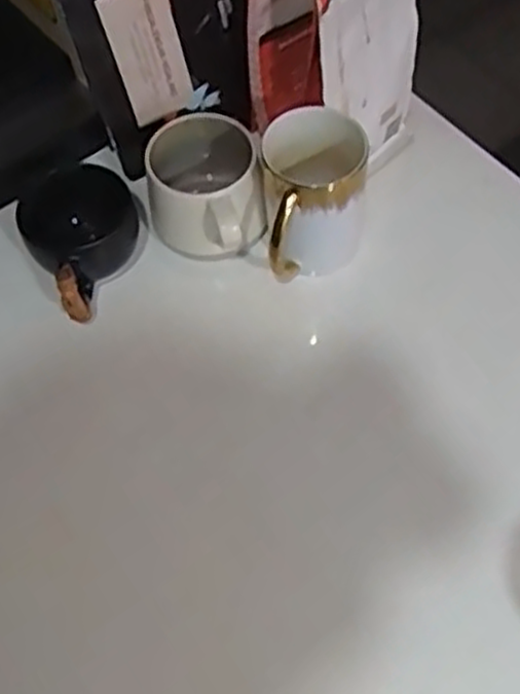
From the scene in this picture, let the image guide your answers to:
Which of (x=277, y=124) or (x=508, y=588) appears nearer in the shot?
(x=508, y=588)

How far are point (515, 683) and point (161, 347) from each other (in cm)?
31.6

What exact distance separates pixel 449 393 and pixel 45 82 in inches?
15.75

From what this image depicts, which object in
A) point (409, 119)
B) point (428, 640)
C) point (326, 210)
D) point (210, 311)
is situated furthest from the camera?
point (409, 119)

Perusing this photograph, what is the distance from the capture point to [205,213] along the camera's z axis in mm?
525

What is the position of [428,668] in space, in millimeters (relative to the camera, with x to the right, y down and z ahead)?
(99, 190, 440)

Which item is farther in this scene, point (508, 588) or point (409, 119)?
point (409, 119)

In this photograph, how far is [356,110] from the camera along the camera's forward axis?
0.56 metres

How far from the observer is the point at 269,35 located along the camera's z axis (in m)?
0.56

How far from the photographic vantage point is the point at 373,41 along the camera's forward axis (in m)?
0.53

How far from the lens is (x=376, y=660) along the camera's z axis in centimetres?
44.8

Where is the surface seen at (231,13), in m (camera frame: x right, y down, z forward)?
(-0.019, -0.237, 0.558)

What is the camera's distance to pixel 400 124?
0.62m

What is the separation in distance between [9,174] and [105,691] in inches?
14.50

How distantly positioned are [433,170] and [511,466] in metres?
0.24

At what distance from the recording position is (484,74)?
1.81 metres

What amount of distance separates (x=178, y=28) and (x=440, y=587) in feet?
1.36

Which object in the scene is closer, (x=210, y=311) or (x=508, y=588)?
(x=508, y=588)

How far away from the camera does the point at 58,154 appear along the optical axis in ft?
1.94

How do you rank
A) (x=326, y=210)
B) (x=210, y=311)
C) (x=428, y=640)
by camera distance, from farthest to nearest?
(x=210, y=311) > (x=326, y=210) > (x=428, y=640)

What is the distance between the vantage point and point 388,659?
0.45 m

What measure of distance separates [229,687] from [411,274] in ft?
1.03

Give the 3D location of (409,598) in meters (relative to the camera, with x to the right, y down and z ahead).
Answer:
(0.093, 0.156, 0.465)
